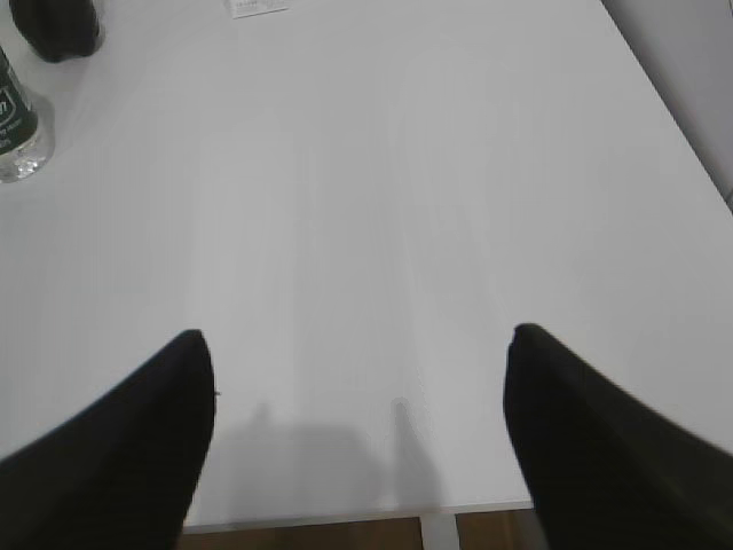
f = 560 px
Q: Does the camera see the surface at column 424, row 324 at a greater distance than the surface at column 391, row 136? Write 1 for yes and 0 for no.
A: 0
Q: Given the surface at column 538, row 291 and the surface at column 407, row 453, return the one farther from the camera.
A: surface at column 538, row 291
Q: Checking: how far is the surface at column 424, row 324 from the surface at column 254, row 411? Use inches. A rough figure will do. Digits only.
A: 4
Q: The surface at column 125, row 532 closer than the surface at column 254, row 411? Write 1 for yes and 0 for no.
A: 1
Q: How far off is the surface at column 231, row 158 from whoever took this picture? Use inches. A rough figure will do. Digits only.
A: 14
Q: Estimate the distance that separates the surface at column 407, row 453 and the surface at column 538, row 291. Use inches. A rough figure will do. Digits only.
A: 4
Q: what's the real distance the surface at column 231, row 158 to the surface at column 125, row 532
Use inches. A rough figure will do. Digits only.
A: 12
